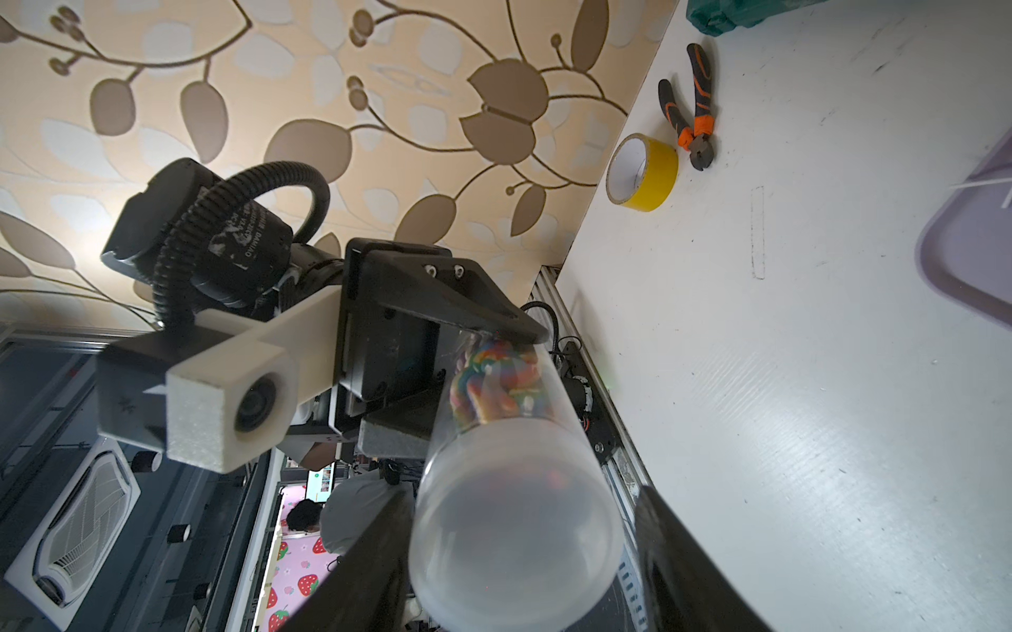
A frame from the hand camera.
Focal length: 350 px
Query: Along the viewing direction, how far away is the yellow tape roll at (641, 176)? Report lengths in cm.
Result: 49 centimetres
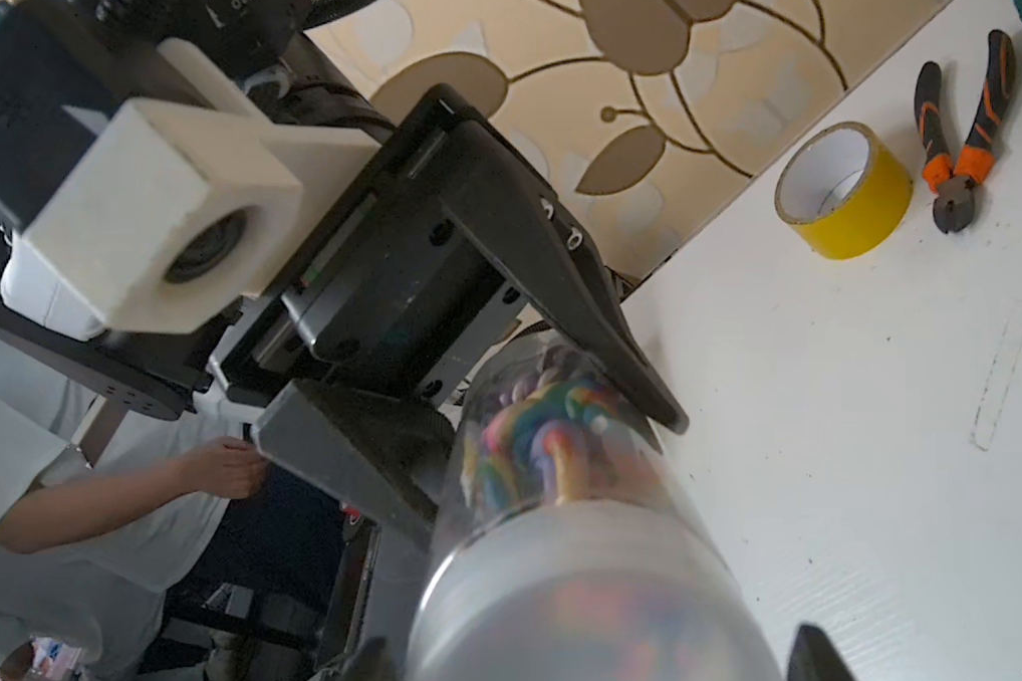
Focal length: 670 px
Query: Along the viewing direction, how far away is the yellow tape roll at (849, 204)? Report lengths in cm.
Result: 49 centimetres
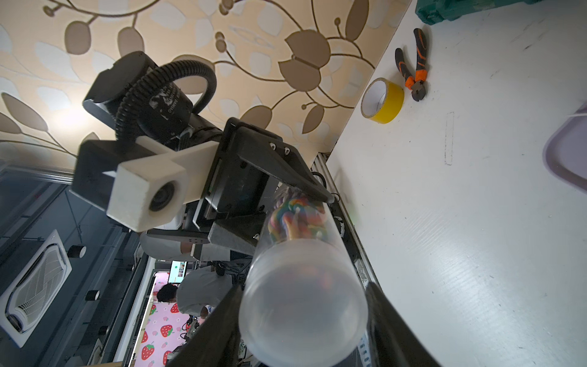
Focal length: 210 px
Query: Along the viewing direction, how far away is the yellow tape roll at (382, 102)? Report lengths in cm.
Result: 49 centimetres
